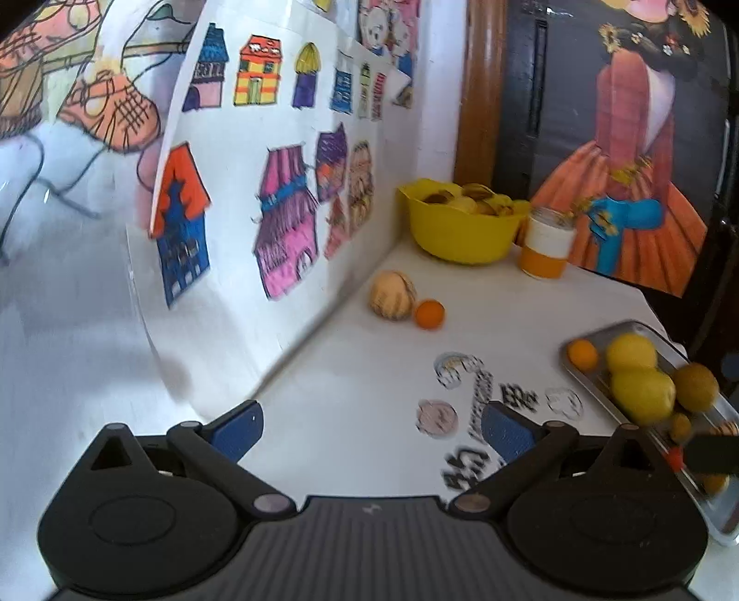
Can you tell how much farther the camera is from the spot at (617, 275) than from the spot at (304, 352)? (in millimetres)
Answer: 473
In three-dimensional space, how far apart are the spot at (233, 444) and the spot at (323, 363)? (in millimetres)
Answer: 192
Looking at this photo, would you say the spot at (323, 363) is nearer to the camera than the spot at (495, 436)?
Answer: no
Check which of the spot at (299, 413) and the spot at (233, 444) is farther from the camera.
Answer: spot at (299, 413)
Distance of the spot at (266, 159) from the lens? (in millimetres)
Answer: 196
